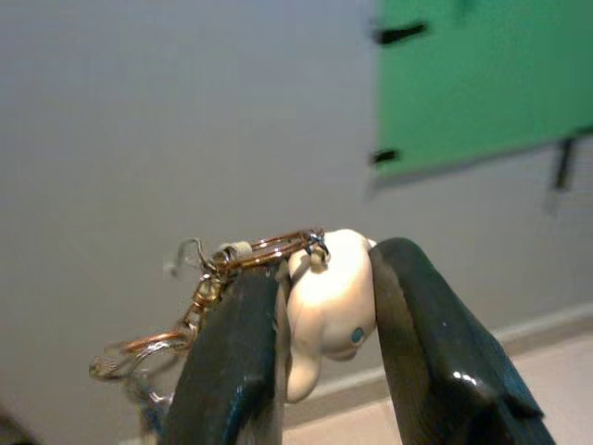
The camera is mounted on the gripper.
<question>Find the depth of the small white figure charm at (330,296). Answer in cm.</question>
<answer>8.2 centimetres</answer>
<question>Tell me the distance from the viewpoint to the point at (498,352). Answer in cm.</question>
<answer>6.2 centimetres</answer>
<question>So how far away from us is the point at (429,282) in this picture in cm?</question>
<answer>7.2 centimetres</answer>
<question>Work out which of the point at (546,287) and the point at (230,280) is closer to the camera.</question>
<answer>the point at (230,280)</answer>
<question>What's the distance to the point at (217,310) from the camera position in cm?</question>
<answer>7.0 centimetres</answer>
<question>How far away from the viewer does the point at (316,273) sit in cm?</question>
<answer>8.6 centimetres</answer>
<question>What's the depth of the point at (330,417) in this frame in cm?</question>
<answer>78.8 centimetres</answer>
